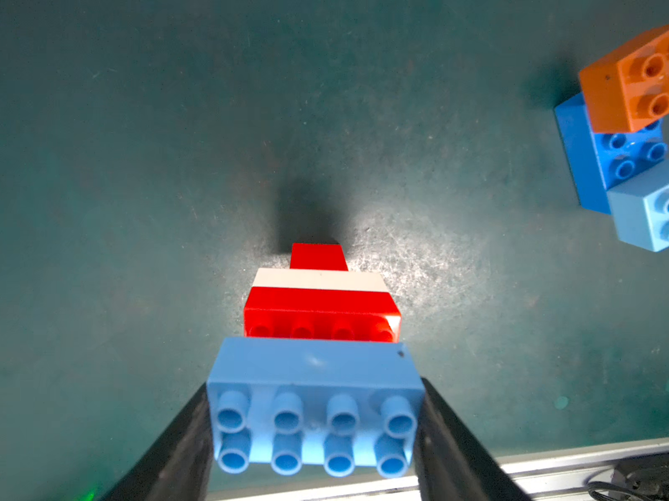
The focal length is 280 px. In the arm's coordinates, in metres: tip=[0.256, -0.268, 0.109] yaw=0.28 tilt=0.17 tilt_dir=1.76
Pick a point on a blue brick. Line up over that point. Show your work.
Blue brick: at (312, 368)
Where the gripper would land: (311, 403)
Offset right in the image ≈ 0.000 m
Offset up in the image ≈ 0.023 m
Image right, in the arm's axes = (cos(yaw), sin(yaw)) = (cos(0.28), sin(0.28)) = (0.961, 0.276)
Image up, in the arm's axes = (-sin(yaw), cos(yaw)) = (-0.276, 0.961)
Move = offset right * image right + offset up * image up = 0.000 * (0.961, 0.276) + 0.023 * (-0.276, 0.961) = (-0.006, 0.022) m
New position = tip + move = (0.256, -0.268) + (-0.006, 0.022) = (0.250, -0.246) m
Length of the move = sqrt((-0.006)^2 + 0.022^2) = 0.023 m
Already lined up (within 0.02 m)? 0.023 >= 0.02, so no
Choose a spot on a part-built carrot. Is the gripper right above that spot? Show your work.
Part-built carrot: at (320, 304)
Where the gripper would land: (311, 403)
Offset right in the image ≈ 0.004 m
Offset up in the image ≈ 0.027 m
Image right, in the arm's axes = (cos(yaw), sin(yaw)) = (cos(0.28), sin(0.28)) = (0.961, 0.276)
Image up, in the arm's axes = (-sin(yaw), cos(yaw)) = (-0.276, 0.961)
Move = offset right * image right + offset up * image up = 0.004 * (0.961, 0.276) + 0.027 * (-0.276, 0.961) = (-0.004, 0.027) m
New position = tip + move = (0.256, -0.268) + (-0.004, 0.027) = (0.252, -0.241) m
Length of the move = sqrt((-0.004)^2 + 0.027^2) = 0.027 m
Lined up (within 0.02 m)? 0.027 >= 0.02, so no
